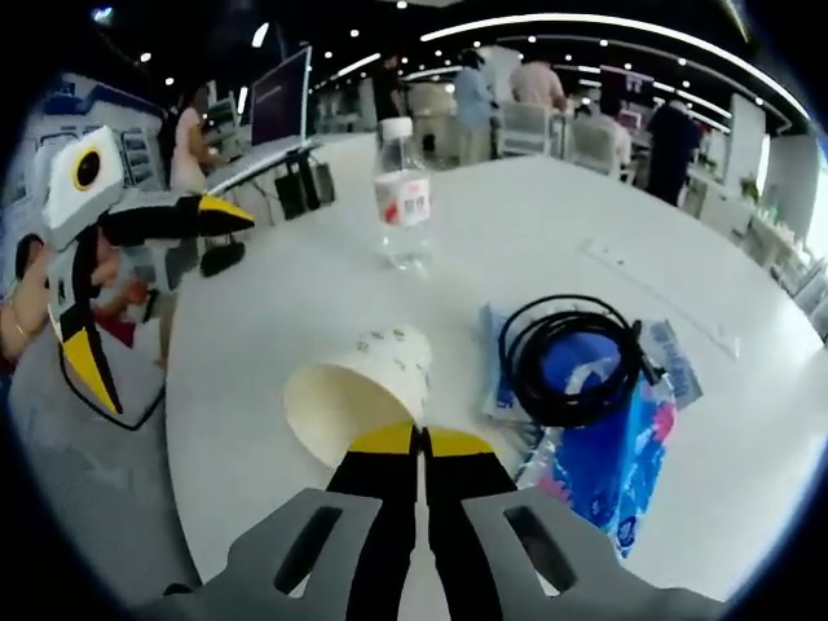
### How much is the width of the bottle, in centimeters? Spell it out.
Six centimetres

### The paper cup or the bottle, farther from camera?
The bottle

